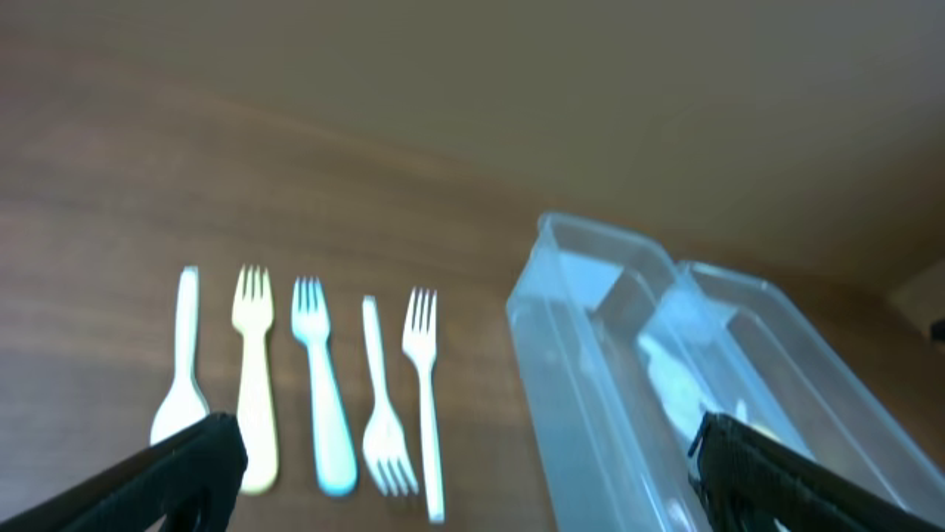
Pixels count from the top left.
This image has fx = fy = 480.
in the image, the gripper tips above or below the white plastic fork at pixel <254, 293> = below
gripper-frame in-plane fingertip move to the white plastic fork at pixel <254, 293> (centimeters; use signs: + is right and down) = [-16, 10]
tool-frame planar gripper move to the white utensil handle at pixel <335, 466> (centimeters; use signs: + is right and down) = [-8, 15]
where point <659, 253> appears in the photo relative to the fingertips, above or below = above
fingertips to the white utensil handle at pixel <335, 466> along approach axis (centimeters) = 13
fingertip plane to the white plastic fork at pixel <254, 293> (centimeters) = 24
